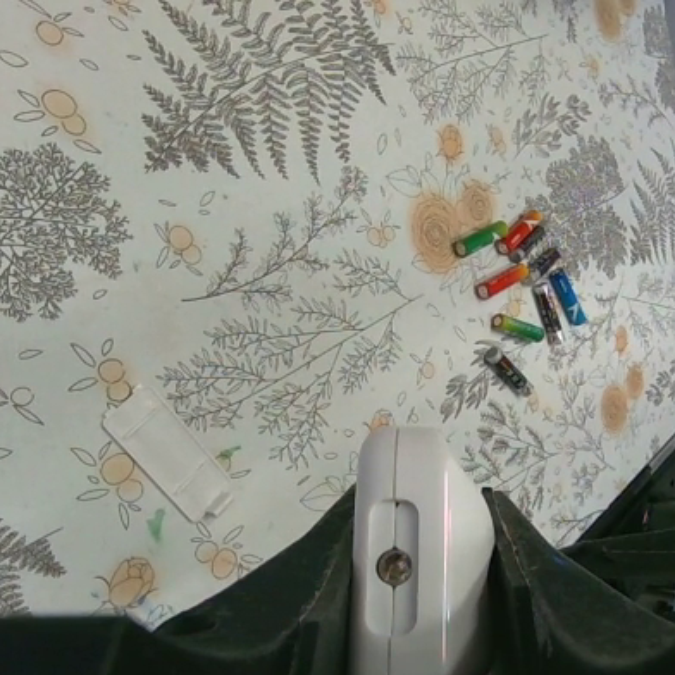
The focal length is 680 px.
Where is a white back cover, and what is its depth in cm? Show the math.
Location: (167, 453)
Opposite edges: (124, 403), (221, 513)
Span in pixels = √((221 - 124)² + (513 - 403)²) = 147 px
Real span ≈ 6.0 cm
Depth = focal length × real span / span in pixels = 680 × 6.0 / 147 = 27.8 cm
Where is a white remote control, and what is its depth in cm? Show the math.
Location: (417, 596)
Opposite edges: (352, 585), (486, 591)
Span in pixels = √((486 - 352)² + (591 - 585)²) = 134 px
Real span ≈ 2.0 cm
Depth = focal length × real span / span in pixels = 680 × 2.0 / 134 = 10.1 cm
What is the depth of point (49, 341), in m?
0.235
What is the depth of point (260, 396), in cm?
29.8
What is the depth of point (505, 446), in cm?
42.5
